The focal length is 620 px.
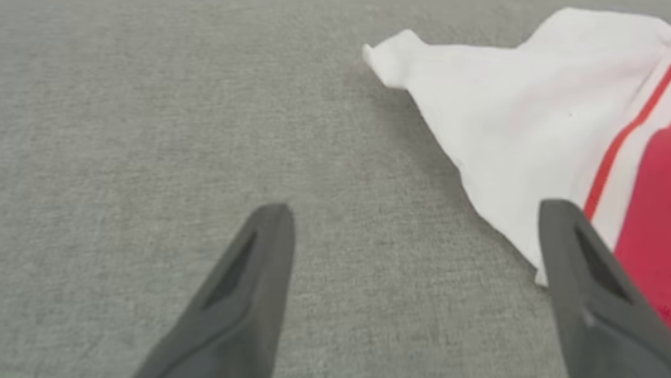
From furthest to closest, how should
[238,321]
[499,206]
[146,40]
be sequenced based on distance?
[146,40] → [499,206] → [238,321]

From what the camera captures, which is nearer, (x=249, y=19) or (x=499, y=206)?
(x=499, y=206)

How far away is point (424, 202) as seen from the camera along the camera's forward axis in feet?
0.704

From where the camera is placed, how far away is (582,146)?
8.06 inches

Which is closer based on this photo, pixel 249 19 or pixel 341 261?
pixel 341 261

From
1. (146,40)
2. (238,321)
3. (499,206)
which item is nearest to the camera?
(238,321)

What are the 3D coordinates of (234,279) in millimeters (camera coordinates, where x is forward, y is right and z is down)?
(89, -13, 12)

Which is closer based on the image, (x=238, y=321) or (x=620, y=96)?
(x=238, y=321)

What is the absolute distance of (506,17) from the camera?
0.295 meters

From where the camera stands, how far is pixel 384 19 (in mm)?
301

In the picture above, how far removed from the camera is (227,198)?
0.224m

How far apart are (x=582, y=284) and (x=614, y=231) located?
109 mm

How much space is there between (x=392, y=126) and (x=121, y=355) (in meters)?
0.120

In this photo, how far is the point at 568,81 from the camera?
228 millimetres

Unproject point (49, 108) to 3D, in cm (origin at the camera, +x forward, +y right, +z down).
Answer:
(27.2, -11.7, -3.4)

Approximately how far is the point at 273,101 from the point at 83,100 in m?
0.080

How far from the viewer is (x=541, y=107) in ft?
0.721

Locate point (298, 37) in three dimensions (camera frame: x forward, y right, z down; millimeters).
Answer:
(296, -18, -72)

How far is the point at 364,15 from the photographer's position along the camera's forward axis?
30.6 centimetres

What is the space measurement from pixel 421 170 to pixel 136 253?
98 millimetres

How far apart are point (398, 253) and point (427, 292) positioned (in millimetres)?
17

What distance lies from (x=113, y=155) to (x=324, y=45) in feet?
0.334

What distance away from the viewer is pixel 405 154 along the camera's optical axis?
231 millimetres
